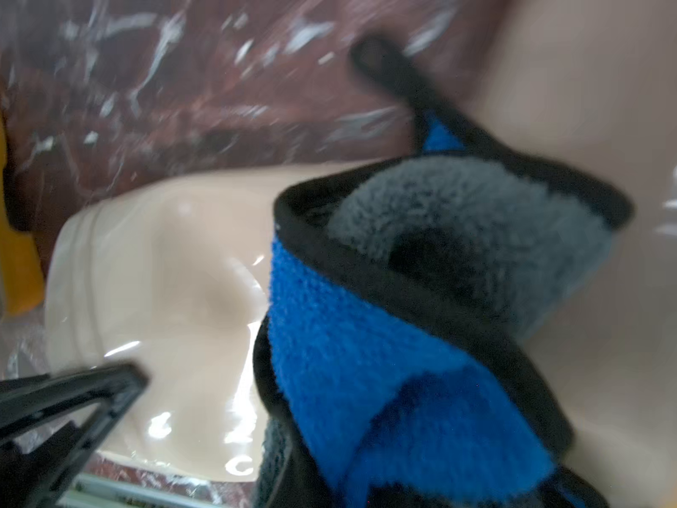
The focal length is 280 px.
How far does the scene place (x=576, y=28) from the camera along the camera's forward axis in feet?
0.39

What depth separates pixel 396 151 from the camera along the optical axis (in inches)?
5.88

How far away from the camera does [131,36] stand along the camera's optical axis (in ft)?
0.60

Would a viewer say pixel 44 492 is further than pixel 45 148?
No

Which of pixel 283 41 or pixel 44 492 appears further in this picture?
pixel 283 41

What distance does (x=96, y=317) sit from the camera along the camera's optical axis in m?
0.13

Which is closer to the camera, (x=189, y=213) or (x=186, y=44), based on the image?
(x=189, y=213)

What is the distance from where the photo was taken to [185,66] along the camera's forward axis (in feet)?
0.58

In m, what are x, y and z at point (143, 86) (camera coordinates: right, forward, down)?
(-0.132, 0.189, -0.105)

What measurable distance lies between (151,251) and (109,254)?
0.061 ft

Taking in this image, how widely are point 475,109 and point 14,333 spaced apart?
46.3cm

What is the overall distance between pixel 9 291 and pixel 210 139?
0.23 metres

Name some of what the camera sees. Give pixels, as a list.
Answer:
- cloth (397, 351)

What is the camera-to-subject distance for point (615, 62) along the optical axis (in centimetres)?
11.7

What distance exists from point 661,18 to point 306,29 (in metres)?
0.15

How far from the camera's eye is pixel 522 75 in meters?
0.13

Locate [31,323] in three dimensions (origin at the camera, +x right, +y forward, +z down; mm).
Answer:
(-311, 284, 66)

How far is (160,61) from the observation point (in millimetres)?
181
